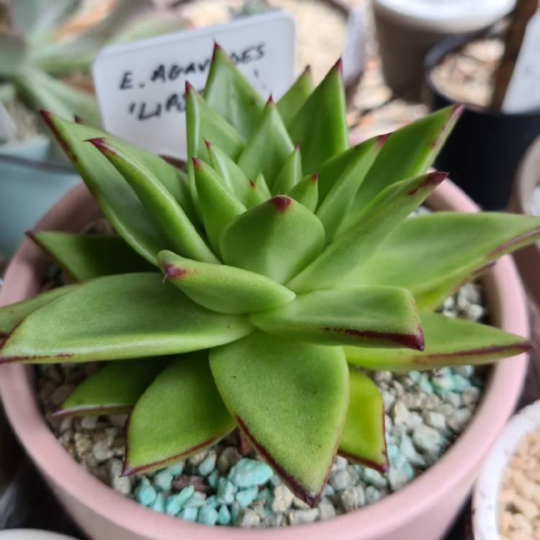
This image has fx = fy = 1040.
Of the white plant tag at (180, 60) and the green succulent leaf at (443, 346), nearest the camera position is the green succulent leaf.
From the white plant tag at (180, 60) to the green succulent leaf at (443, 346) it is 4.5 in.
